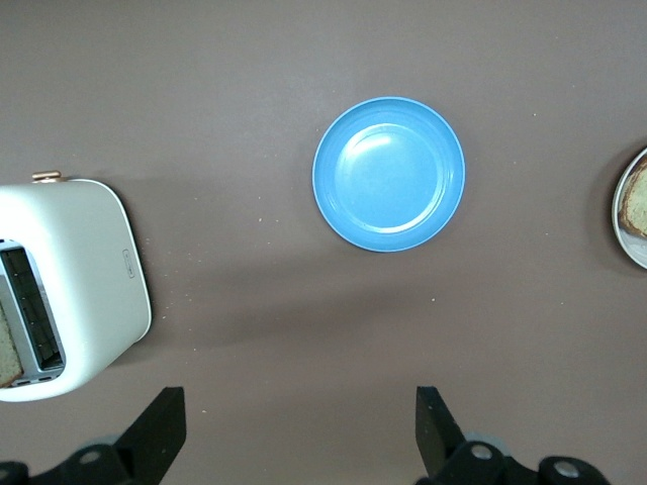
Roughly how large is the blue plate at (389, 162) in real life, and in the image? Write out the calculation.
Real size ~ 19.7 cm
Edge pixels: (388, 97), (388, 251)
Apparent size = 251 - 97 = 154 px
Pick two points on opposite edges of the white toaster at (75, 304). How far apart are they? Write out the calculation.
Real size ~ 23.5 cm
Edge pixels: (75, 180), (75, 388)
Apparent size = 388 - 180 = 208 px
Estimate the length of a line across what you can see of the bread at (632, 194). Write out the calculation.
Real size ~ 8.9 cm
Edge pixels: (632, 170), (632, 234)
Apparent size = 234 - 170 = 64 px
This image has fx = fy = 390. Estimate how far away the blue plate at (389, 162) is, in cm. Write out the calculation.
Depth = focal length * real size / apparent size = 390 * 19.7 / 154 = 49.9 cm
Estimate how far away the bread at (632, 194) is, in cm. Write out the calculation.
Depth = focal length * real size / apparent size = 390 * 8.9 / 64 = 54.2 cm
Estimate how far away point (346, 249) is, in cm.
54.4
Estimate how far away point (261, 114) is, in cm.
50.9
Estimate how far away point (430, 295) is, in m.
0.560
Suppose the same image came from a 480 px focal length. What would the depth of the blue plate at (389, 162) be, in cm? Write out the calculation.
Depth = focal length * real size / apparent size = 480 * 19.7 / 154 = 61.4 cm
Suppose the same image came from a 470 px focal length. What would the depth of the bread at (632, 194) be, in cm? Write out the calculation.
Depth = focal length * real size / apparent size = 470 * 8.9 / 64 = 65.4 cm
